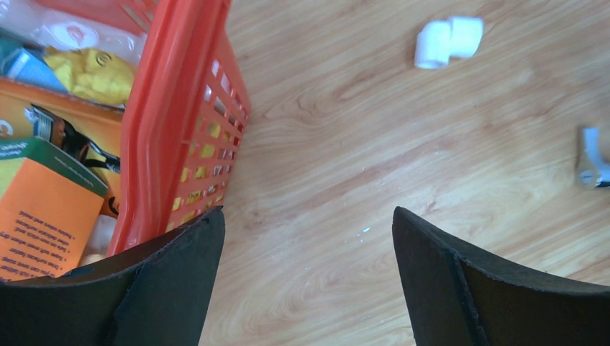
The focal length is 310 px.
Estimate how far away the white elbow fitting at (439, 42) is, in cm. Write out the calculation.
True span ≈ 6.0 cm
Opposite edges: (416, 42), (480, 42)
Span in the image = 480 - 416 = 64 px
Depth = focal length * true span / span in the image = 310 * 6.0 / 64 = 29.1 cm
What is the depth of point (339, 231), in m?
0.351
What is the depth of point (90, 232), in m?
0.238
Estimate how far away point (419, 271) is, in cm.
11.2
